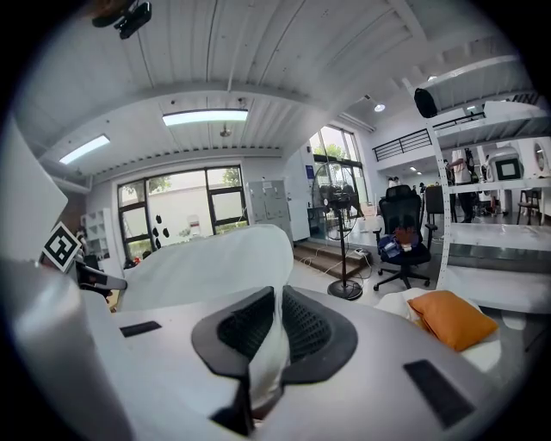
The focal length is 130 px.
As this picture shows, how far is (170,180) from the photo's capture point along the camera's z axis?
3.506m

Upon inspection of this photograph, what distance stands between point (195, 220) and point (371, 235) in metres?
4.602

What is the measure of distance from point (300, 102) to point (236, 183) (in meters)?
3.117

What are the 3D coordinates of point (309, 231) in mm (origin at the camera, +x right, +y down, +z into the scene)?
(1098, 365, 4236)

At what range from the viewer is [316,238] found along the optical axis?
387.3 centimetres

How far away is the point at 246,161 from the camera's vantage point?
13.462ft

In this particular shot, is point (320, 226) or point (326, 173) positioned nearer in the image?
point (320, 226)

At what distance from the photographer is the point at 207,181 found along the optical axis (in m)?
3.916

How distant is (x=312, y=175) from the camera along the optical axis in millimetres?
5144

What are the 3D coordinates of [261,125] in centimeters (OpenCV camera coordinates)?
(-37.4, -237.7, 284.6)

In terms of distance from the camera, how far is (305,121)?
2.826m

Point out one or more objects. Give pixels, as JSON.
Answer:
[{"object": "cushion", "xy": [453, 319]}]

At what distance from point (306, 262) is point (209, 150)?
4.137 m

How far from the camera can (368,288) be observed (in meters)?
1.499

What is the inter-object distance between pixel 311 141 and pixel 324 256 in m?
5.199

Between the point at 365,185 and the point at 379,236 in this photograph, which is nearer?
the point at 379,236

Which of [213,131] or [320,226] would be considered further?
[320,226]

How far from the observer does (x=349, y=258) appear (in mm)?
2189
